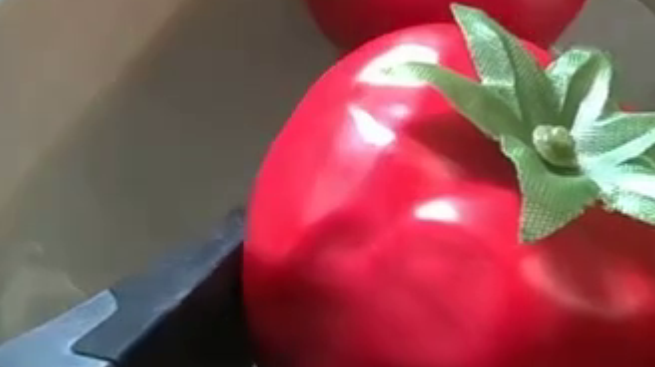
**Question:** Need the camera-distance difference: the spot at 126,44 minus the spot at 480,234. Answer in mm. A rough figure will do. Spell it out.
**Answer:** Seventy-six millimetres.

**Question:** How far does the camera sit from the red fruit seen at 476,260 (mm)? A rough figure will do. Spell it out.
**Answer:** Seventy-one millimetres.

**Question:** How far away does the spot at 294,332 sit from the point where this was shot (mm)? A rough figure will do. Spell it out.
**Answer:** Eighty-two millimetres.

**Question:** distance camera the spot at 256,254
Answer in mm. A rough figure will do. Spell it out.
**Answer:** Eighty-eight millimetres.

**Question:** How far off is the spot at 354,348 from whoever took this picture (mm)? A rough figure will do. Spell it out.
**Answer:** Seventy-seven millimetres.

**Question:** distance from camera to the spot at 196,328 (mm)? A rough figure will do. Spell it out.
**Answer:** Seventy-nine millimetres.

